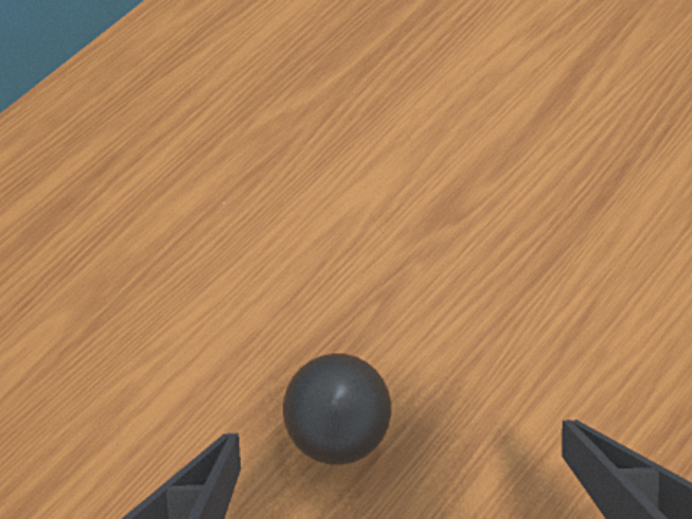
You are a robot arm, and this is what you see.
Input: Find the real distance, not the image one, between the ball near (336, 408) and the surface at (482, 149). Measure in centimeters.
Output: 14.2
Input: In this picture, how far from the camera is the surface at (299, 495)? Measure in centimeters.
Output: 23.2
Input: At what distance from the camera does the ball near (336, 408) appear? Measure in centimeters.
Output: 20.4
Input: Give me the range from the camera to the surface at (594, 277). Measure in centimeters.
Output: 25.8
